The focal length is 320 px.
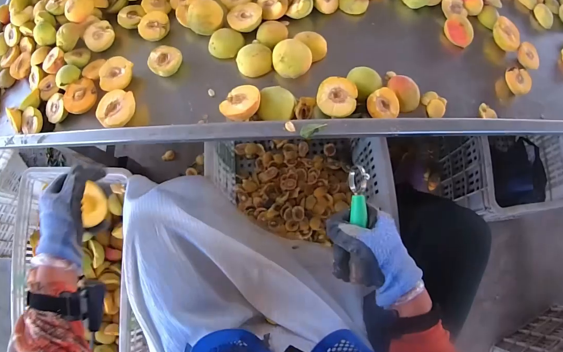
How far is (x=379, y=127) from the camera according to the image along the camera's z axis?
1.368ft

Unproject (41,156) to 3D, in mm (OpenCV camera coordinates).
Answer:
(-845, -57, 905)

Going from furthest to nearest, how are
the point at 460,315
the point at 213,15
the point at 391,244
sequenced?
the point at 213,15, the point at 460,315, the point at 391,244

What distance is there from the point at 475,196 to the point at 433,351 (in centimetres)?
47.2

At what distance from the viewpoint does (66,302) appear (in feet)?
0.929

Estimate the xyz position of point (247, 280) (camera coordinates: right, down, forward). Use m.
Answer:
(-0.044, 0.146, 0.428)

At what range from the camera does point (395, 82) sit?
46.5cm

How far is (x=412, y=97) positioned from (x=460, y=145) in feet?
1.226

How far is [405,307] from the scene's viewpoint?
328mm

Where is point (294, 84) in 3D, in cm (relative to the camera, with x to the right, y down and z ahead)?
(2.4, -14.9, 51.4)

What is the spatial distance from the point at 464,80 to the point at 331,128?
0.301 metres

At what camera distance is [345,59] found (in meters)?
0.512

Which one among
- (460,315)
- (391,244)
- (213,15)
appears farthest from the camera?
(213,15)

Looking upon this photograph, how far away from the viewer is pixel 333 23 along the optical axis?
0.527 m

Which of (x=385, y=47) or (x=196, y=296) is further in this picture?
(x=385, y=47)

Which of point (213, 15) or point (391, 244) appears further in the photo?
point (213, 15)

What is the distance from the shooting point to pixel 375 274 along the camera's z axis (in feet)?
1.127

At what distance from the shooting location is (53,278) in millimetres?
278

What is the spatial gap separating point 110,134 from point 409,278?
17.66 inches

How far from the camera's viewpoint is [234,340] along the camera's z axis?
0.340 meters

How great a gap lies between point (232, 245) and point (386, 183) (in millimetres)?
327

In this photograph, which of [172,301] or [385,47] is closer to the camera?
[172,301]

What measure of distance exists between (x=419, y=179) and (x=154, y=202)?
2.350 feet
